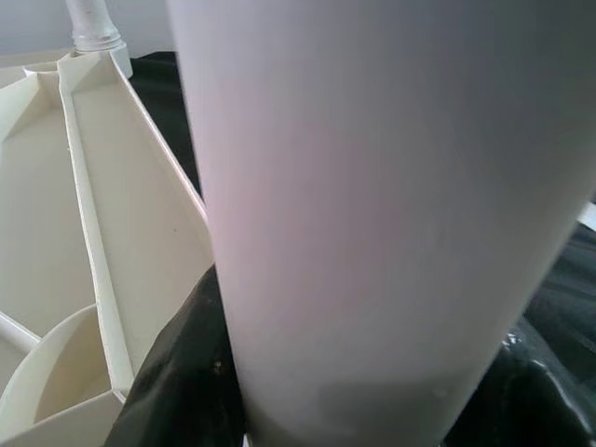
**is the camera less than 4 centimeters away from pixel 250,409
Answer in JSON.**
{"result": false}

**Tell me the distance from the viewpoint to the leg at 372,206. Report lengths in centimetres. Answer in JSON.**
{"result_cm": 5.0}

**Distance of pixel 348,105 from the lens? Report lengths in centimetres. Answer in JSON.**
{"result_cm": 4.5}

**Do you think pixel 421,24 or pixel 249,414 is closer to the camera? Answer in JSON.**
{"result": "pixel 421,24"}

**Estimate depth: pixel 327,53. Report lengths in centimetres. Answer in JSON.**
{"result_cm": 4.3}

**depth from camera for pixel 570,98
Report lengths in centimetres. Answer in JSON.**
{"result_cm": 4.3}

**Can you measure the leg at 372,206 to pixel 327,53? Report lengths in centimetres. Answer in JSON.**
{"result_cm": 2.0}

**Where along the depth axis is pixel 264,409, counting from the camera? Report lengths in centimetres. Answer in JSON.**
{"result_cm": 6.0}

